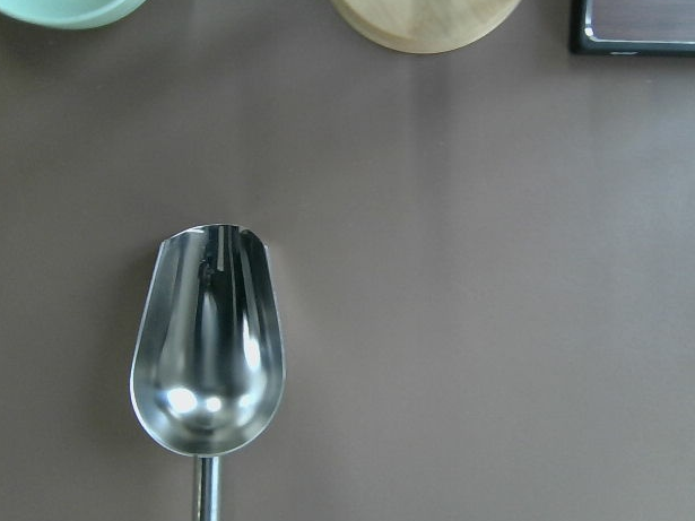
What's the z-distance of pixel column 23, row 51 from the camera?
About 37.4 cm.
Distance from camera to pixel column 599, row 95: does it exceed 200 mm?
Yes.
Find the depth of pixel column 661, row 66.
About 37.7 cm.
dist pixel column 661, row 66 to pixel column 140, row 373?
About 43.1 cm.
